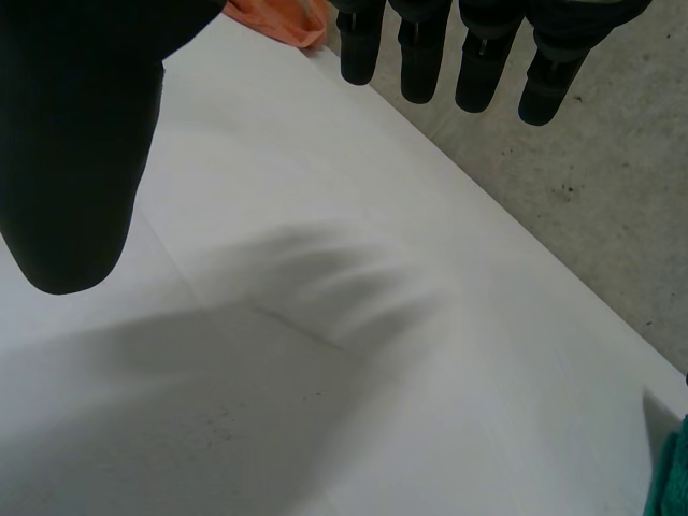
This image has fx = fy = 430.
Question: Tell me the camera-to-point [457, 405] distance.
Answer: ~21.0cm

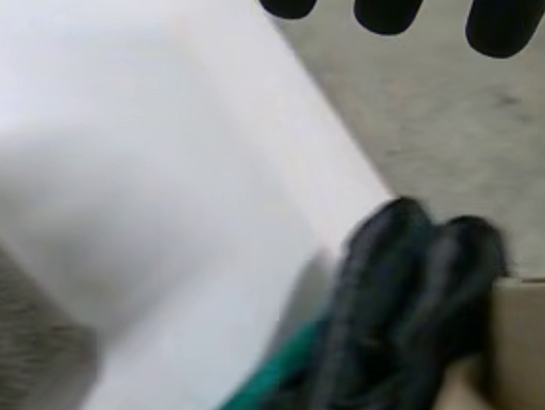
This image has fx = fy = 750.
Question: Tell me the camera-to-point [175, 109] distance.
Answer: ~39.7cm

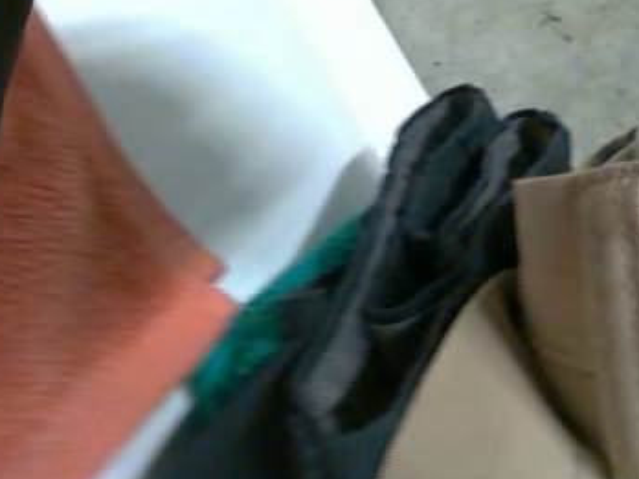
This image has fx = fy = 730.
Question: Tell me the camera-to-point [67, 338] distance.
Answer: ~17.4cm

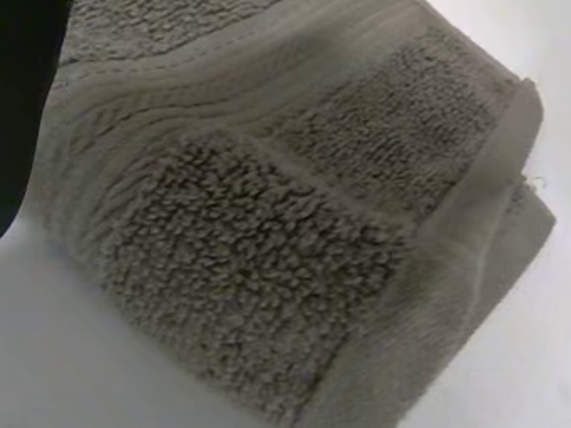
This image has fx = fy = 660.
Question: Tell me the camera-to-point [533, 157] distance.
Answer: ~27.0cm

